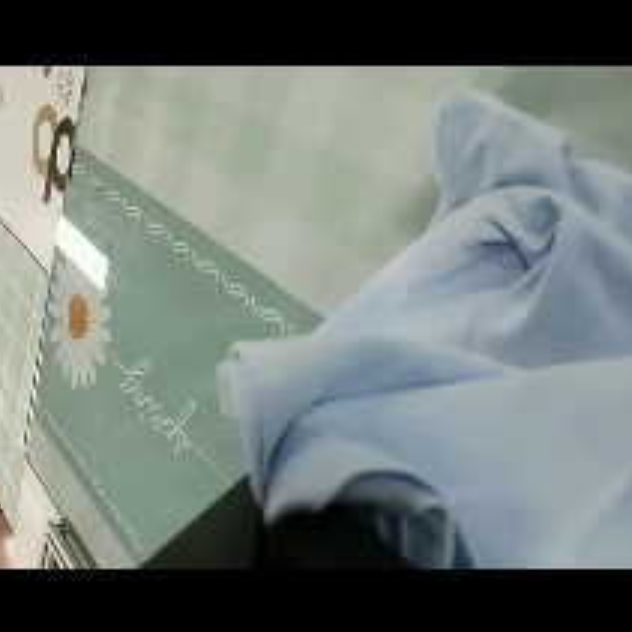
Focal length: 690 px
Depth reading at the surface at (298, 196)?
[A] 14.9 in
[B] 8.5 in
=> [A] 14.9 in
In the actual world, the surface at (420, 88) is how far from the surface at (304, 169)?
[A] 5.0 in
[B] 3.2 in
=> [B] 3.2 in
I need the depth offset of the surface at (136, 366) relative to the surface at (304, 169), please.
[A] 5.6 in
[B] 1.5 in
[C] 2.9 in
[D] 0.8 in
=> [A] 5.6 in
What's the distance to the surface at (160, 336) from the camera position?
[A] 29.9 in
[B] 12.4 in
[C] 46.5 in
[D] 19.3 in
=> [D] 19.3 in
What distance separates the surface at (420, 88) from the camera?
[A] 12.5 in
[B] 6.8 in
=> [A] 12.5 in
